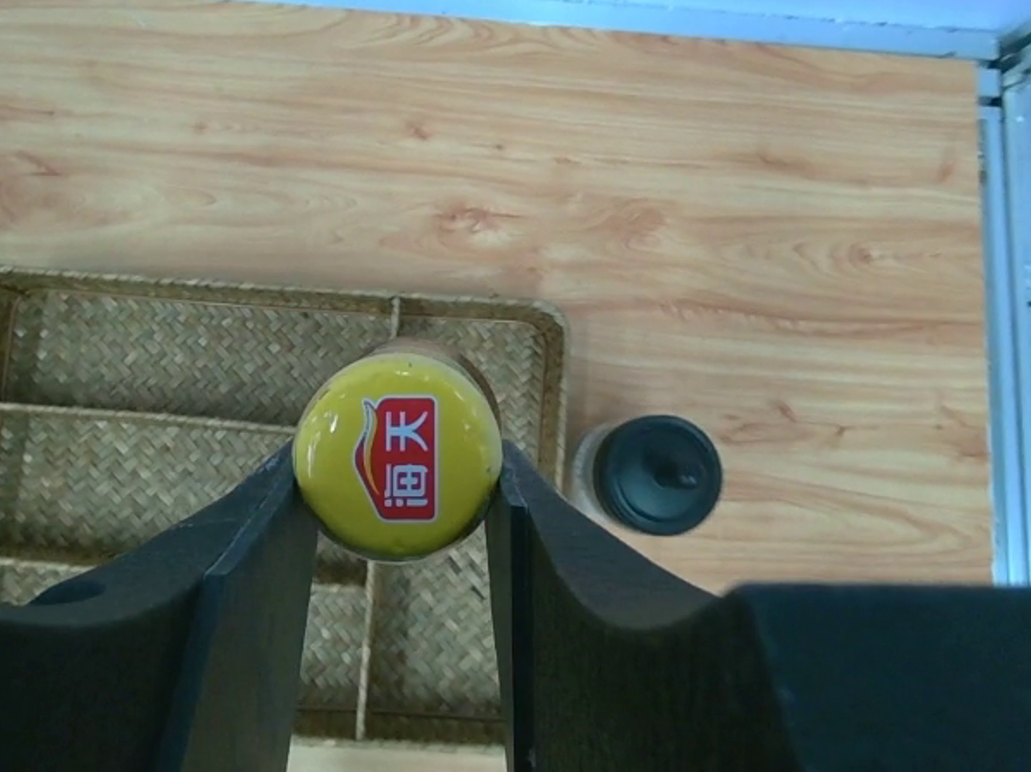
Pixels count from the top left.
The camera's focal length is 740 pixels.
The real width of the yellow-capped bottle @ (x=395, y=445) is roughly 3 cm.
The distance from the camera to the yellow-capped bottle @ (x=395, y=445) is 12 cm.
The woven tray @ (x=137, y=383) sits 48 cm from the camera.
